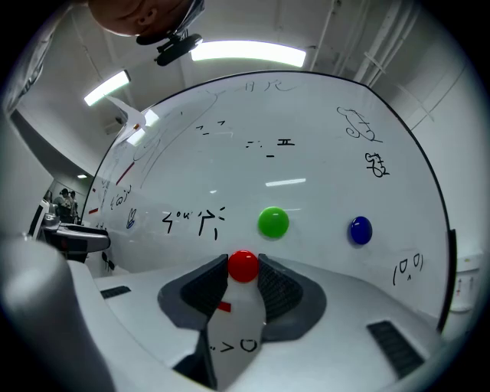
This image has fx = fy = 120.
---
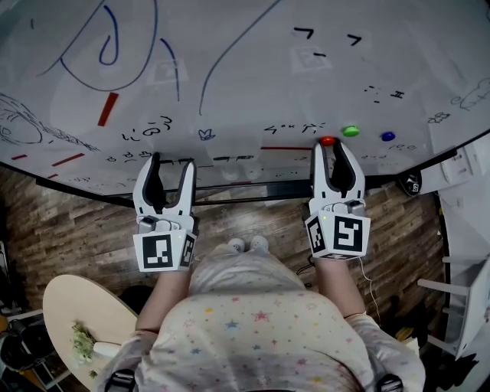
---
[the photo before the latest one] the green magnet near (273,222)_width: 1.2 in
